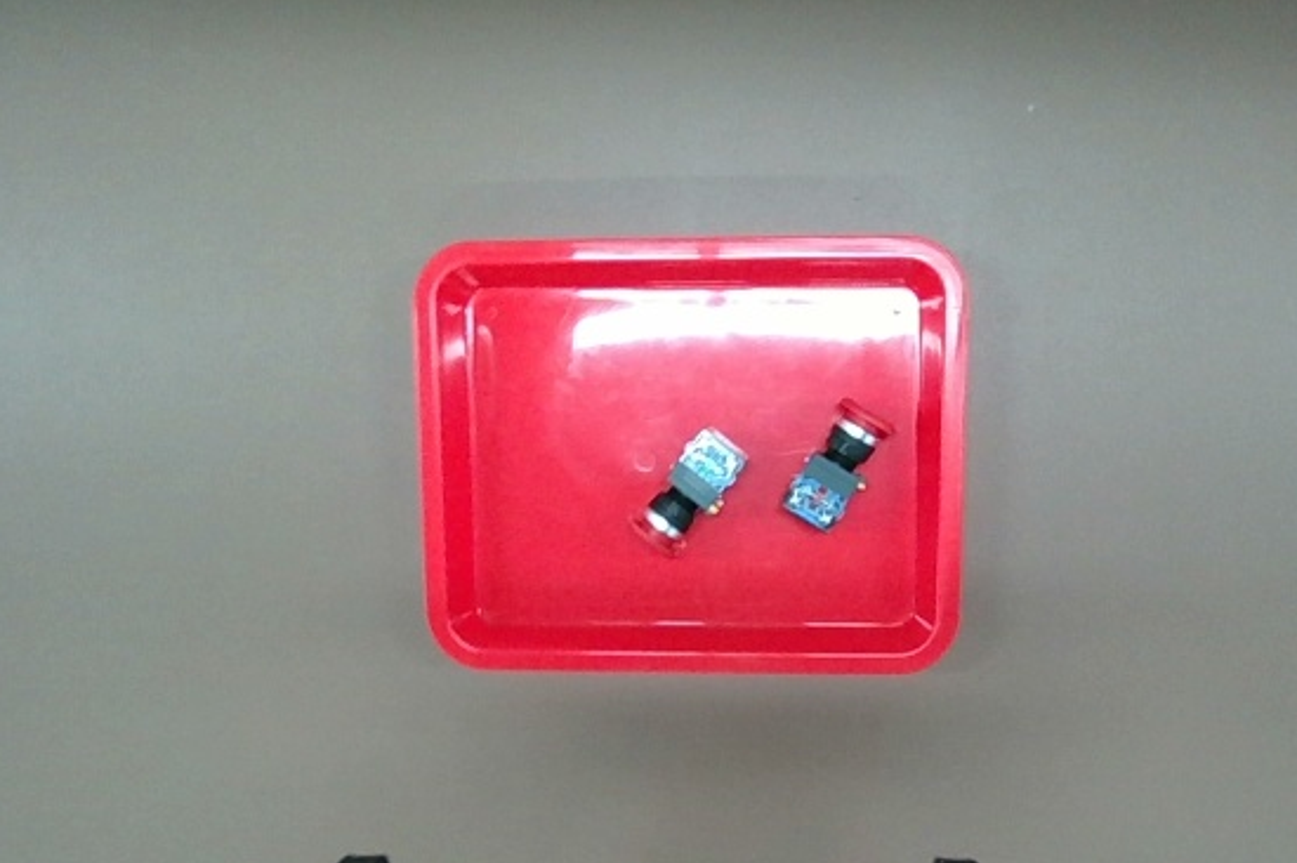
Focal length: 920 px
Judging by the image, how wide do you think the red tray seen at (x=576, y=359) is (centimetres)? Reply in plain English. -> The real width of the red tray seen at (x=576, y=359) is roughly 33 centimetres.
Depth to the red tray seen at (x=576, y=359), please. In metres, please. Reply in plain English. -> The red tray seen at (x=576, y=359) has a depth from the camera of 0.58 metres.
